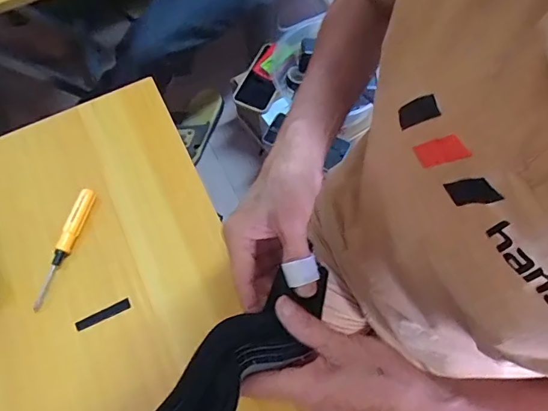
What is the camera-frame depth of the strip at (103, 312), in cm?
40.8
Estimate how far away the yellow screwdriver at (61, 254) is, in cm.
42.7
